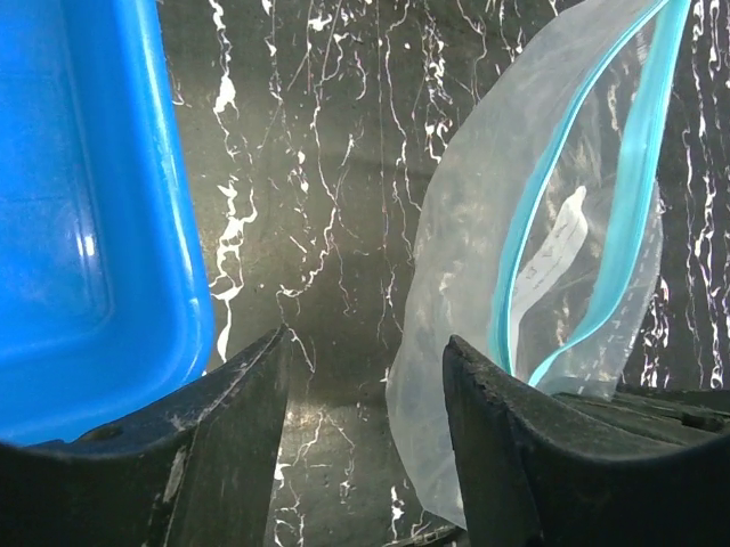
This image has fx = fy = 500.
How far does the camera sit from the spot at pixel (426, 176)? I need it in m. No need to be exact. It's 0.42 m away.
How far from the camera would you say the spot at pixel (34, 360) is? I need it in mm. Depth: 286 mm.
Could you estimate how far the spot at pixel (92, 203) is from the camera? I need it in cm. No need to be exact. Roughly 30 cm from the viewpoint.
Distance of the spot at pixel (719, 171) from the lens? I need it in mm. The camera is 638 mm from the spot at pixel (719, 171).
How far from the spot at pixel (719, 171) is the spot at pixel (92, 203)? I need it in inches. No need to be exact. My estimate is 28 in.
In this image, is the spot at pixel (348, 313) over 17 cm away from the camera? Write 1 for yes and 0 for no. 1
